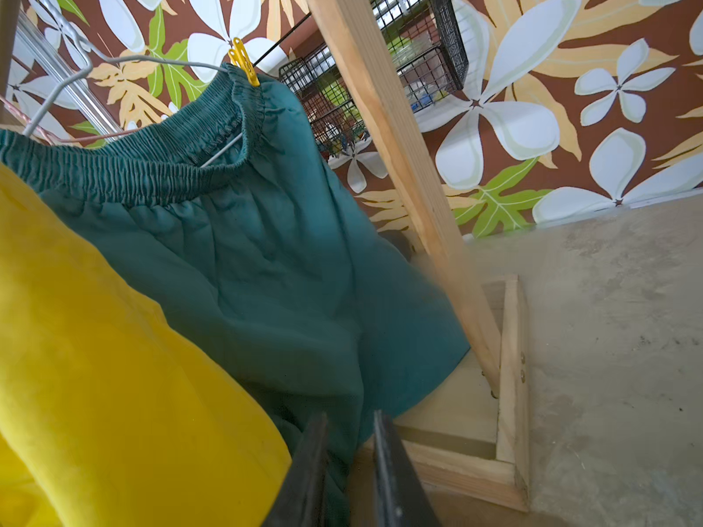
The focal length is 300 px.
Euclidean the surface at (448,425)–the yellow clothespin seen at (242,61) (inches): 18.8
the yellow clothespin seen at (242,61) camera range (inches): 14.4
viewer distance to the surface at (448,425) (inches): 13.4
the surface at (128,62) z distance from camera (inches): 25.0
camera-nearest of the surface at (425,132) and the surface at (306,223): surface at (306,223)
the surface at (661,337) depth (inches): 12.0
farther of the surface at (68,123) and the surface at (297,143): surface at (68,123)
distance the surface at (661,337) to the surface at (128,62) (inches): 38.9
